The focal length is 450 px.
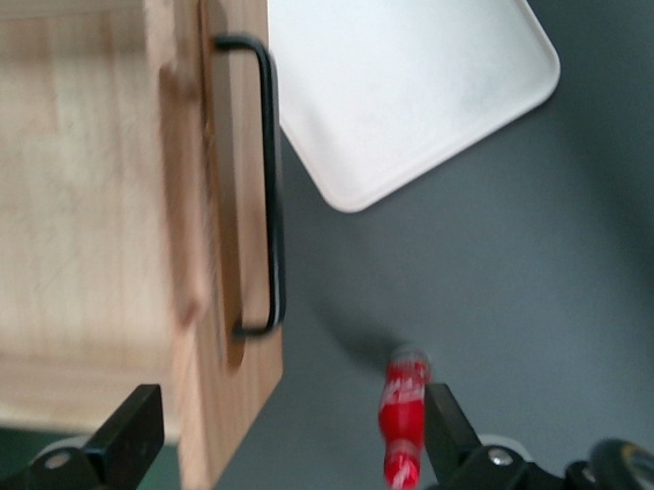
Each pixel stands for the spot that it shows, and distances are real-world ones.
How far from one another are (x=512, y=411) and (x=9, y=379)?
49.6cm

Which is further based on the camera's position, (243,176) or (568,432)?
(568,432)

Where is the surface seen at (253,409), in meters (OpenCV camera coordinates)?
(-0.050, 0.111, 0.298)

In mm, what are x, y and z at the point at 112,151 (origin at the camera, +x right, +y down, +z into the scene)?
(-152, -66, 309)

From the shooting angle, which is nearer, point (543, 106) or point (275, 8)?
point (543, 106)

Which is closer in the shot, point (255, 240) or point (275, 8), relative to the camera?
point (255, 240)

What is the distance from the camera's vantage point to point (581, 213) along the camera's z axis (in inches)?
18.05

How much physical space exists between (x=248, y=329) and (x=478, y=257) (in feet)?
1.03

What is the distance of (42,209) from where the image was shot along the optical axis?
329mm

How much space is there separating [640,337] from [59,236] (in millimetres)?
560

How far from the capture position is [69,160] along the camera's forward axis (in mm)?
317

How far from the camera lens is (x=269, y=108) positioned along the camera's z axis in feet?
0.76

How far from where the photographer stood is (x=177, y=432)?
0.857 feet

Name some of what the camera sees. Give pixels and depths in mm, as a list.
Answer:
- handle (272, 181): 241 mm

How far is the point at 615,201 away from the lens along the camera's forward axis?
0.45 metres

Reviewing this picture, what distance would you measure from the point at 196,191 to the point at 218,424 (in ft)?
0.42

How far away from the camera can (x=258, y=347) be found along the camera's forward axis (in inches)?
12.14

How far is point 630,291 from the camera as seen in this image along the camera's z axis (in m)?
0.46
